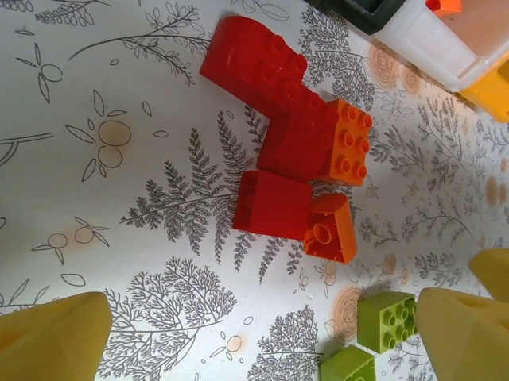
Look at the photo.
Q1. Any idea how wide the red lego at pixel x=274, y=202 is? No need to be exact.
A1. 0.04 m.

